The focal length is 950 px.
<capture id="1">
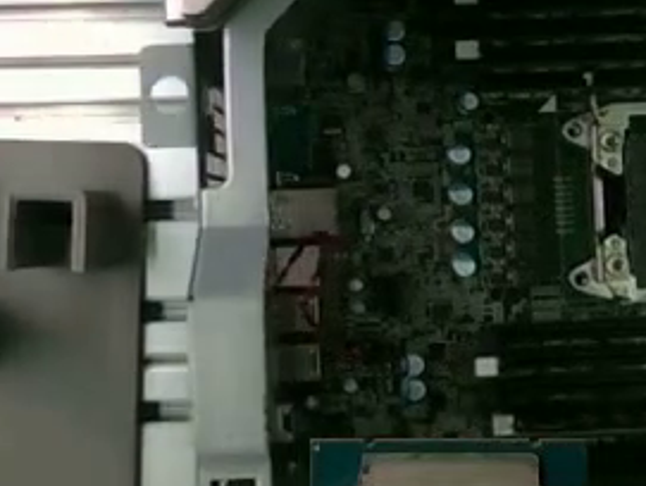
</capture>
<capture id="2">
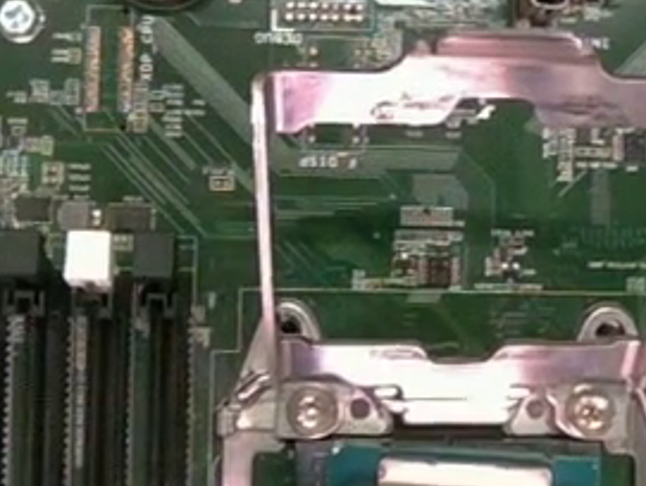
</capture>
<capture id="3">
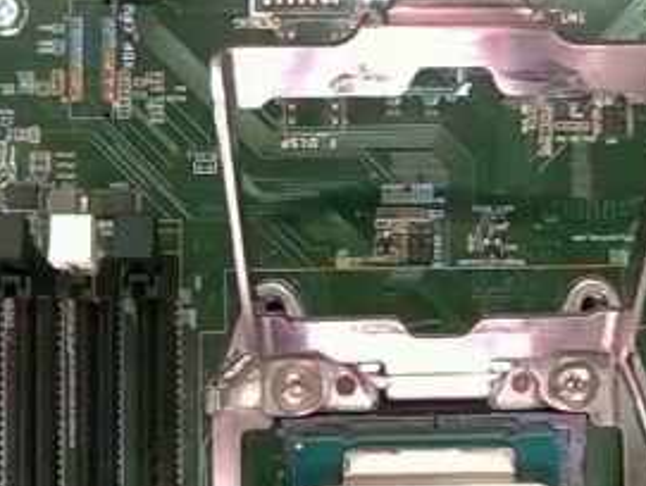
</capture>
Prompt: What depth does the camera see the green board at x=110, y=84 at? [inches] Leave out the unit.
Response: 6.6

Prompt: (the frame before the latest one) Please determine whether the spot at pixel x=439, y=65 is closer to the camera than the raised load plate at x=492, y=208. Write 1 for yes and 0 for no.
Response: 1

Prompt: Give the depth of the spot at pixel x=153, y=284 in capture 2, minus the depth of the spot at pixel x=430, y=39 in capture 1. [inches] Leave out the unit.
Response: -7.9

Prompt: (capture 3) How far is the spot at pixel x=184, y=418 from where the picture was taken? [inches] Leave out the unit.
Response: 6.5

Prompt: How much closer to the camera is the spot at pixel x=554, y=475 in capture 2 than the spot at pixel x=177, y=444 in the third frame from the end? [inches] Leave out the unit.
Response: 9.0

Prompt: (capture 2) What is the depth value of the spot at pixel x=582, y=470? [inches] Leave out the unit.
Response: 6.1

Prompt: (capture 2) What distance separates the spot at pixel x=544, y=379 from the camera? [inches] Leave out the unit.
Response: 6.2

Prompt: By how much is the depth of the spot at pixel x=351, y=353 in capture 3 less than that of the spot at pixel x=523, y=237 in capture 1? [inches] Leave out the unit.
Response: 7.5

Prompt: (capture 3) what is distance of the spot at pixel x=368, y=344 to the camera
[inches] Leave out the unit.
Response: 6.2

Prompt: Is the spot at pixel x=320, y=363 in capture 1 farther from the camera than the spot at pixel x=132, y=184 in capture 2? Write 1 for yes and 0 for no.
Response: 1

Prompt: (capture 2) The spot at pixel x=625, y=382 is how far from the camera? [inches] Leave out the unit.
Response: 6.2

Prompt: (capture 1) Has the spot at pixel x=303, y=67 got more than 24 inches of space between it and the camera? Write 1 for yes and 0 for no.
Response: 0

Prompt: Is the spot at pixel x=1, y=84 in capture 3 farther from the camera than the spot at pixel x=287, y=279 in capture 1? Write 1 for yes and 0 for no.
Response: 0

